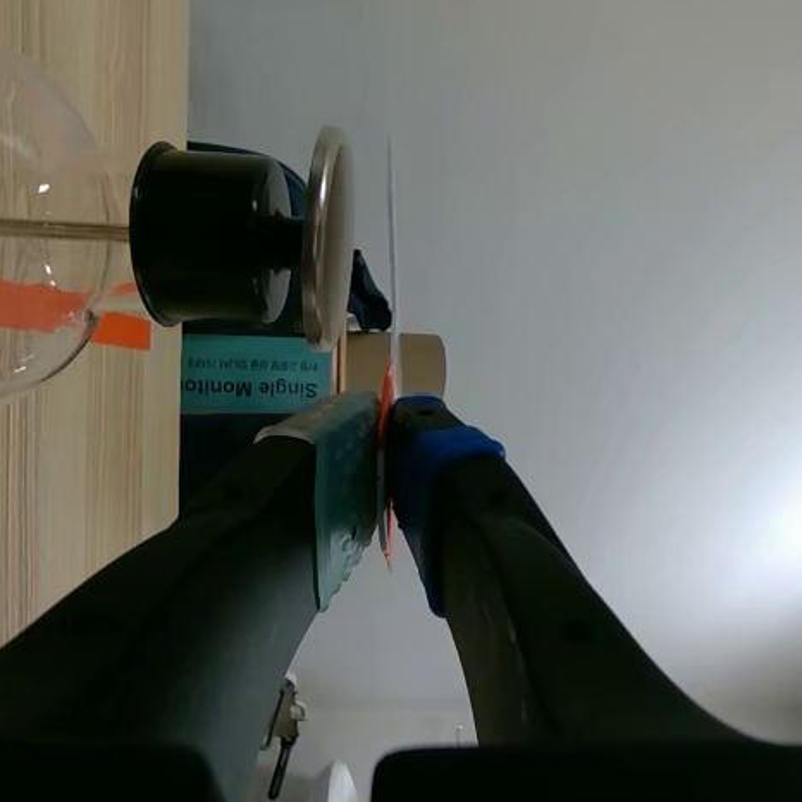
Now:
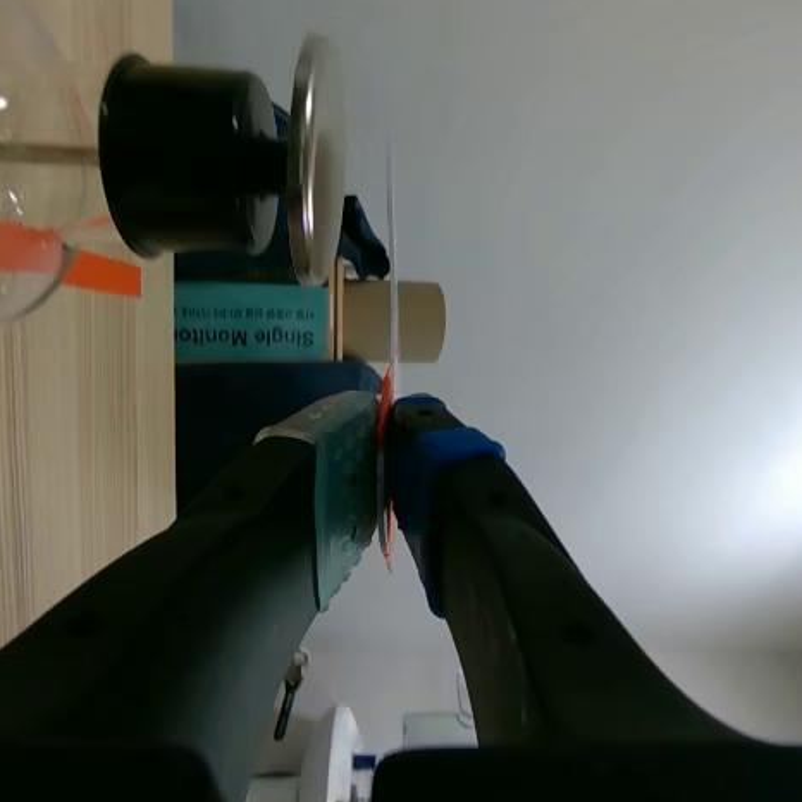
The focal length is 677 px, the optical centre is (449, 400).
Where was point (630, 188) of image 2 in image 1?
[626, 242]
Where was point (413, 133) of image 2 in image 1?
[415, 189]
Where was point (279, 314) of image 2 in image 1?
[284, 365]
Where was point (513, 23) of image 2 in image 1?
[511, 87]
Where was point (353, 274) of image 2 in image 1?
[356, 326]
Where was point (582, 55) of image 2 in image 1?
[578, 117]
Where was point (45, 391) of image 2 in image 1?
[56, 442]
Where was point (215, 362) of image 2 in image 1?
[220, 412]
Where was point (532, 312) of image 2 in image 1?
[532, 361]
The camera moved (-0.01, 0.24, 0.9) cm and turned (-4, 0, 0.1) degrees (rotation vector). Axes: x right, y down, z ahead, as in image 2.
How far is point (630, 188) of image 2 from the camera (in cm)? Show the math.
Same point in image 1: (626, 242)
Lens distortion: small
Corrected for the turn = (626, 242) rotated by (4, 0, -0.1) degrees = (629, 191)
Parallax in y = 191 - 188 = 3 px, too small to triangulate
Depth by eye ≈ 97.0 cm
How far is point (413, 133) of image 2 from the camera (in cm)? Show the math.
Same point in image 1: (415, 189)
Lens distortion: small
Corrected for the turn = (415, 189) rotated by (4, 0, -0.1) degrees = (414, 136)
Parallax in y = 136 - 133 = 3 px, too small to triangulate
Depth by eye ≈ 90.8 cm
